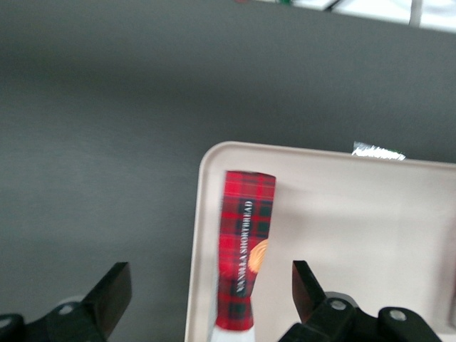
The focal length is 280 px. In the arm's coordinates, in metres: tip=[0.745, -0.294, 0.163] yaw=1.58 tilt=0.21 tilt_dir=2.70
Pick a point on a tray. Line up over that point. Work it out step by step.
Tray: pixel (369, 221)
Spot straight below the gripper: (206, 224)
Gap right in the image ≈ 0.195 m
Gap up in the image ≈ -0.002 m
Image right, in the arm's axes = (cos(yaw), sin(yaw)) = (cos(1.58), sin(1.58)) = (-0.009, 1.000)
Image up, in the arm's axes = (-sin(yaw), cos(yaw)) = (-1.000, -0.009)
Move = gap right · image right + gap up · image up = 0.195 · (-0.009, 1.000) + (-0.002) · (-1.000, -0.009) = (0.000, 0.195) m
New position = tip + move = (0.745, -0.294) + (0.000, 0.195) = (0.745, -0.099) m
Length of the move = √(0.000² + 0.195²) = 0.195 m
Lined up before the move (within 0.02 m)? 0.195 ≥ 0.02, so no
